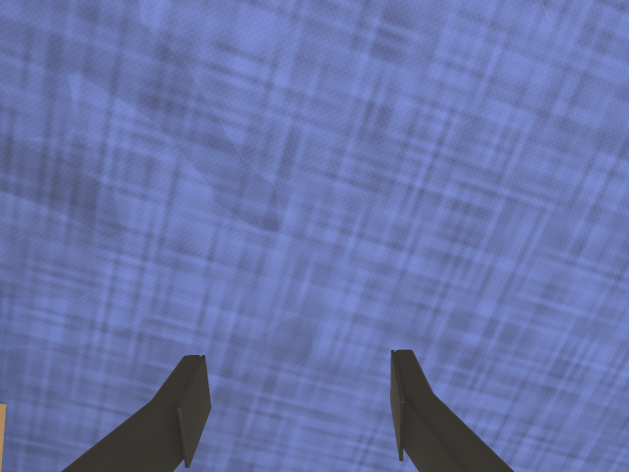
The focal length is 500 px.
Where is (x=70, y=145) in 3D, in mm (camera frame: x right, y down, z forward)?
(-69, -26, 148)

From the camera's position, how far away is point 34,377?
174 mm

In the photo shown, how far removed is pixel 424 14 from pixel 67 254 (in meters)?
0.13

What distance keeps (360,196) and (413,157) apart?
20 millimetres

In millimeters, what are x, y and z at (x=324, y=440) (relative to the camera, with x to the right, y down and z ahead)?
(4, 74, 181)

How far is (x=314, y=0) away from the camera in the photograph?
5.24 inches

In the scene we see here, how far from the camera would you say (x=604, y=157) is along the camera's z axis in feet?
0.47

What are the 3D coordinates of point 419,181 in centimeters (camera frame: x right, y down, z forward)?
(3.2, -1.6, 14.8)

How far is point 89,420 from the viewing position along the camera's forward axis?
180mm

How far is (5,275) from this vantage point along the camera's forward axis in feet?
0.53

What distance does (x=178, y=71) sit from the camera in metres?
0.14

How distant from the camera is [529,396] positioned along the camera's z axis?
0.566 feet

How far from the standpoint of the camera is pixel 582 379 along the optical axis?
0.556 feet

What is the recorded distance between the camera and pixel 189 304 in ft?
0.54

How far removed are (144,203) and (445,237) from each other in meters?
0.09
